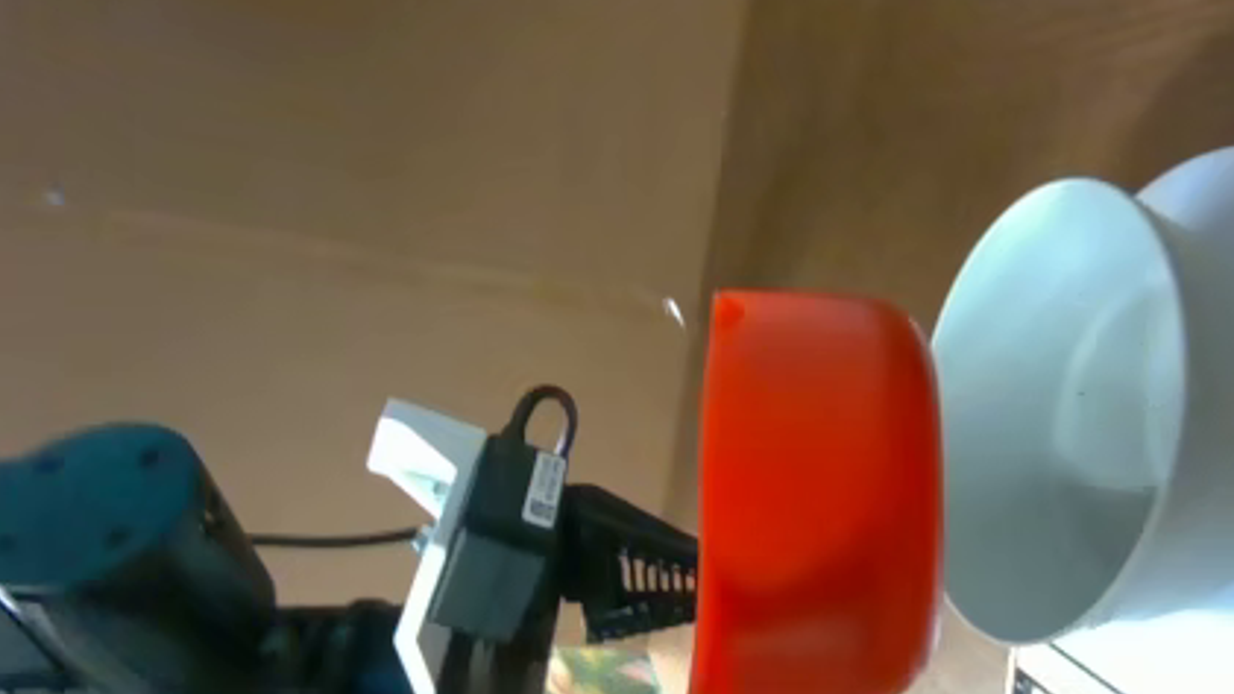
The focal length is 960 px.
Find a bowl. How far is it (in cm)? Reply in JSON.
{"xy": [1121, 379], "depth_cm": 28.0}
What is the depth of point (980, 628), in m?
0.257
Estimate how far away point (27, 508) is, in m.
0.246
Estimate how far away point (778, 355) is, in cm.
12.4
